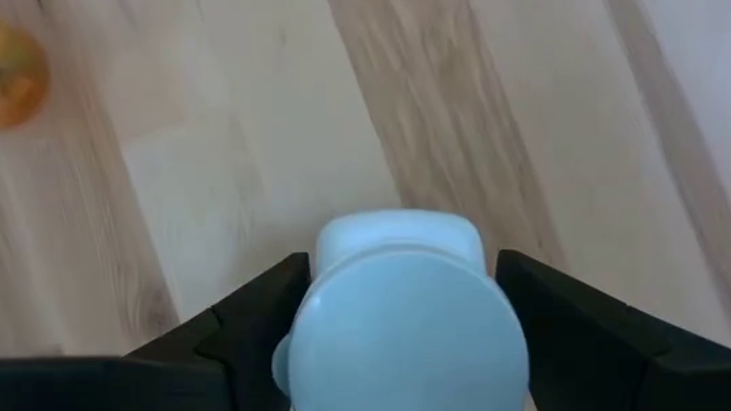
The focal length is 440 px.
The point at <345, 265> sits 2.8 inches from the camera.
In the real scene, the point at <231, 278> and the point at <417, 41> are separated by 4.2 inches, point to point.
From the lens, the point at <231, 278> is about 6.1 inches away.
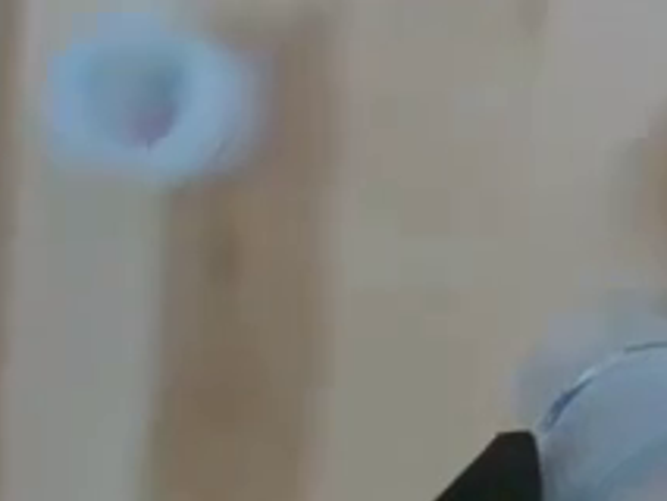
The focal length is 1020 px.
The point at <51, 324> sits 10.7 inches from the camera.
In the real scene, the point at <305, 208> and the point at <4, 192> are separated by 2.8 inches, point to point.
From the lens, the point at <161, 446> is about 10.7 inches away.
